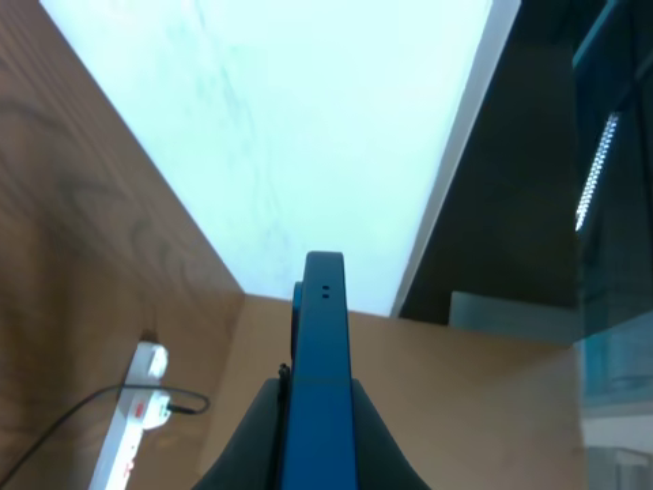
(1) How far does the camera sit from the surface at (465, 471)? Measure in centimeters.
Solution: 87.6 centimeters, roughly.
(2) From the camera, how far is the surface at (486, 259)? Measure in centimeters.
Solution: I'd estimate 93.1 centimeters.
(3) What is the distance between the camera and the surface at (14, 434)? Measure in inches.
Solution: The surface at (14, 434) sits about 16.0 inches away.
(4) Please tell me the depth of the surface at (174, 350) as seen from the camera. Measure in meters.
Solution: About 0.742 meters.
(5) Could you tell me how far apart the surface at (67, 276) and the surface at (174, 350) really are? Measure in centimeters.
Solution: Roughly 33.0 centimeters in a straight line.
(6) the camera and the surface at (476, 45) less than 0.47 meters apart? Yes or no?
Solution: yes
